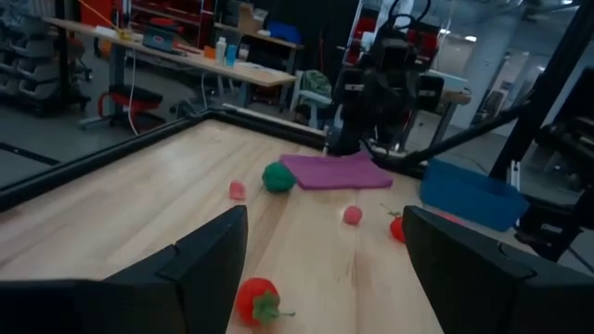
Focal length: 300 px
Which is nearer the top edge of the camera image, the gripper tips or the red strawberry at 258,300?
the gripper tips
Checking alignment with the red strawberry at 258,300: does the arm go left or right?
left
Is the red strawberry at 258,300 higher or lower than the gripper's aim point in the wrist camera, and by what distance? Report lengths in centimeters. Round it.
14 down
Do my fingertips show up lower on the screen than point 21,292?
no
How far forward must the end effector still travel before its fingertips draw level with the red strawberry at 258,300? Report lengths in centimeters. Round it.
11
